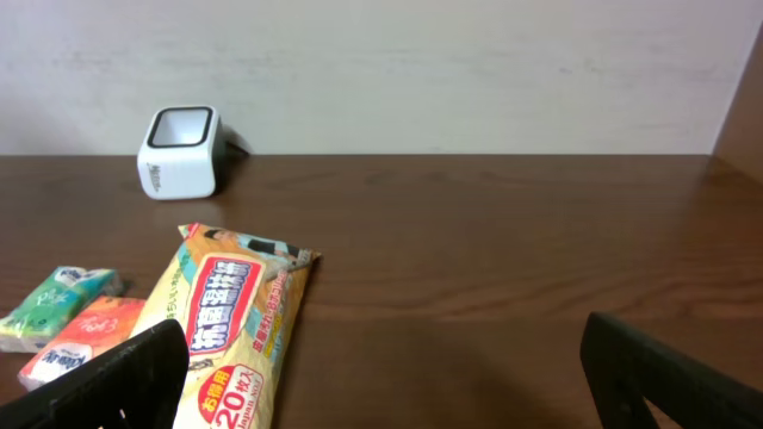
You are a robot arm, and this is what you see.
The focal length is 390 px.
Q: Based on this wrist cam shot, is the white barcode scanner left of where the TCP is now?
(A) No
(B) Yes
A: B
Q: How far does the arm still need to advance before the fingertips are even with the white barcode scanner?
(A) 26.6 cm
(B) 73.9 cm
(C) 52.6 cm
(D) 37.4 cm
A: D
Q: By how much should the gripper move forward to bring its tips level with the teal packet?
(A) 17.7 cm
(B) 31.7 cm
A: A
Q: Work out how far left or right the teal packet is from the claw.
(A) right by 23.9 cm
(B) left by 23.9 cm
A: B
